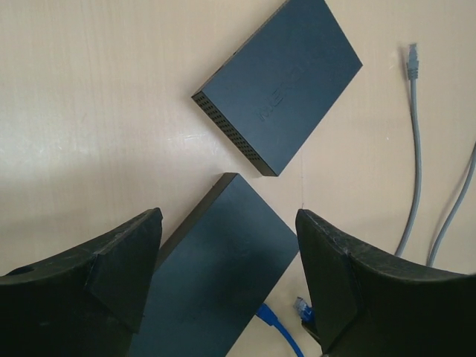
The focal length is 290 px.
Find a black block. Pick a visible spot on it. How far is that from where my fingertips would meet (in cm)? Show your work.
Where the fingertips would meet: pixel (228, 214), depth: about 14.9 cm
Black block: pixel (268, 97), depth: about 24.8 cm
Forward = object depth - fingertip depth = 24.8 - 14.9 = 9.9 cm
Right of the fingertips: about 3.0 cm
Down from the fingertips: about -8.9 cm
Total distance = sqrt(forward^2 + right^2 + down^2) = sqrt(9.9^2 + 3.0^2 + (-8.9)^2) = 13.6 cm
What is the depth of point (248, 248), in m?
0.246
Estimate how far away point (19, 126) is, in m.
0.188
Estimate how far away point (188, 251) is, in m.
0.221
